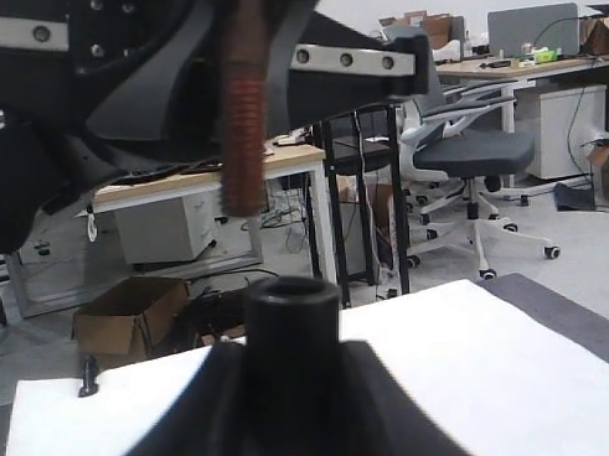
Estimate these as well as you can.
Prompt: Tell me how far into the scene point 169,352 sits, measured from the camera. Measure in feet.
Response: Around 6.7 feet.

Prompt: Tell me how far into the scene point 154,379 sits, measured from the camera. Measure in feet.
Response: Around 2.3 feet.

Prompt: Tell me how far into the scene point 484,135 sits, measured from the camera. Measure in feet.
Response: Around 9.1 feet.

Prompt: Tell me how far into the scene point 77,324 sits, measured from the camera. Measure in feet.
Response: Around 6.8 feet.

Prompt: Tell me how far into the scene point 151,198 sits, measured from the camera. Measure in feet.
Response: Around 5.6 feet.

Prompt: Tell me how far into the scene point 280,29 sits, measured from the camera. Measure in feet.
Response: Around 0.4 feet.

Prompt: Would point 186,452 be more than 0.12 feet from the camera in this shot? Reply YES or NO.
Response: YES.

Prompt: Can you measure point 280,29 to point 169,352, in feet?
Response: Around 6.7 feet.

